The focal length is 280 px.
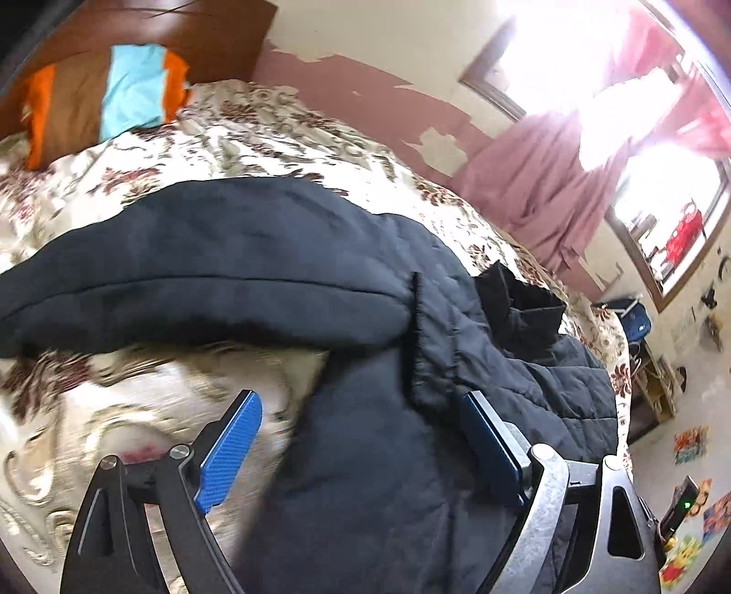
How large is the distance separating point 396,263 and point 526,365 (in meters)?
0.242

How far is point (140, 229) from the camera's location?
0.438 feet

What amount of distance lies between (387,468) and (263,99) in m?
1.149

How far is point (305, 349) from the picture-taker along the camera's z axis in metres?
0.158

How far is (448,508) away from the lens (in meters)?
0.150

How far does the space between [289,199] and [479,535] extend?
0.299m

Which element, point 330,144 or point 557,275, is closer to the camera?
point 330,144

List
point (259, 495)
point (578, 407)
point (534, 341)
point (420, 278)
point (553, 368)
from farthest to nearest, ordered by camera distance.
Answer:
point (534, 341) → point (553, 368) → point (578, 407) → point (420, 278) → point (259, 495)

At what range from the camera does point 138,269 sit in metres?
0.118

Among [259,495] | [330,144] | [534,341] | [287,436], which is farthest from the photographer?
[330,144]

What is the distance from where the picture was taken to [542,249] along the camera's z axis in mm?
1030

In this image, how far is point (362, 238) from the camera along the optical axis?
0.234 metres

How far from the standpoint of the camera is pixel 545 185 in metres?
0.876

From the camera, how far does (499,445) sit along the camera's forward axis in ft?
0.248

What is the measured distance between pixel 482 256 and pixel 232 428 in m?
0.815

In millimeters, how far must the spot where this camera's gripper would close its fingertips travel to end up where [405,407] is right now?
50

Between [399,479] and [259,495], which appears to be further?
[399,479]

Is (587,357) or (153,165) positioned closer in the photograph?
(153,165)

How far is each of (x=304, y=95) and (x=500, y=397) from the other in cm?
133.2

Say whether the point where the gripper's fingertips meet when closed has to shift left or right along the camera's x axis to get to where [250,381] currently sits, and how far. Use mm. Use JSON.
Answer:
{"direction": "left", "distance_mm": 56}

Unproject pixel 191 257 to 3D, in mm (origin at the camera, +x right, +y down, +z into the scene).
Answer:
(-94, -34, 135)

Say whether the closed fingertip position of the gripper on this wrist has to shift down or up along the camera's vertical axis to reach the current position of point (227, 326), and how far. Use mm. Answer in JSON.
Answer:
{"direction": "up", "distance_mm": 30}

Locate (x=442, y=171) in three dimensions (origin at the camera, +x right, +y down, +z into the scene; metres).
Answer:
(0.344, -0.618, 1.034)

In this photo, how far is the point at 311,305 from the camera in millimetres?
155

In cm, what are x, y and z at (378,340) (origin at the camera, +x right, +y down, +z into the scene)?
(1.1, 1.4, 17.8)

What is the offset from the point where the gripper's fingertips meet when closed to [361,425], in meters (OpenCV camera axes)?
(0.001, 0.022, 0.012)

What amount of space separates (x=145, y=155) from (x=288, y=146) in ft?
1.313
